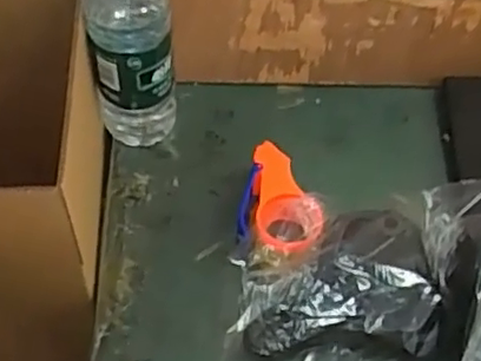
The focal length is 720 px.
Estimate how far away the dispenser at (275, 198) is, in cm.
88.9
